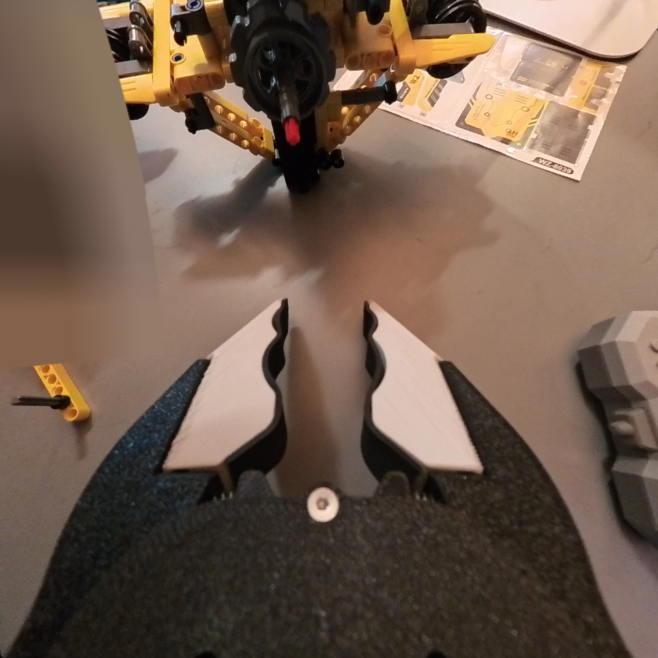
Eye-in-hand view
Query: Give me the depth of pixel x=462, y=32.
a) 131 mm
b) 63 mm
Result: a
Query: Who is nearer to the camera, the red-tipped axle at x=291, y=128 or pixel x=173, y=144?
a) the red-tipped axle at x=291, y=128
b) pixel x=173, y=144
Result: a
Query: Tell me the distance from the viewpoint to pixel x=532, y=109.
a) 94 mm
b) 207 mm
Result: b
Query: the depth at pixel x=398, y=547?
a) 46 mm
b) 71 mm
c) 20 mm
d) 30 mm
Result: a
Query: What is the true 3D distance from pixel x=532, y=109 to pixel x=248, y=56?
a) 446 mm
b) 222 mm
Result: b
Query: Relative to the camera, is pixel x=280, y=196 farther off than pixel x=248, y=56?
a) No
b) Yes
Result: b
